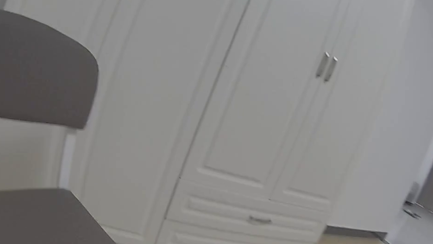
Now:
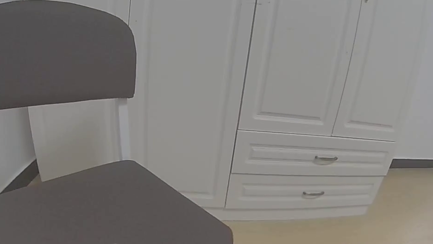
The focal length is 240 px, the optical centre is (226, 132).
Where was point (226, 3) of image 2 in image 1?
[195, 58]
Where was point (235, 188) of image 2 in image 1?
[166, 234]
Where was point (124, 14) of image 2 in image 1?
[96, 46]
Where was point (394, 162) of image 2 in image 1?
[328, 229]
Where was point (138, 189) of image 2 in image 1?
[68, 222]
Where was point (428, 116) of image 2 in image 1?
[367, 190]
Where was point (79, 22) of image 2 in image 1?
[50, 46]
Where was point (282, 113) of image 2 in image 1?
[225, 171]
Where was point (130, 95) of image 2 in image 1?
[81, 126]
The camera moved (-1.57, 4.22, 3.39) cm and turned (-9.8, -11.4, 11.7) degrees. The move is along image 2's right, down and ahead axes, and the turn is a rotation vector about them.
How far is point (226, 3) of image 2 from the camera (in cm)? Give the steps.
In image 1: (195, 58)
Lens distortion: too large to triangulate
Estimated depth ≈ 71.3 cm
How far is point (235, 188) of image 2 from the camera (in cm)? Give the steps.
In image 1: (166, 234)
Lens distortion: too large to triangulate
Estimated depth ≈ 98.0 cm
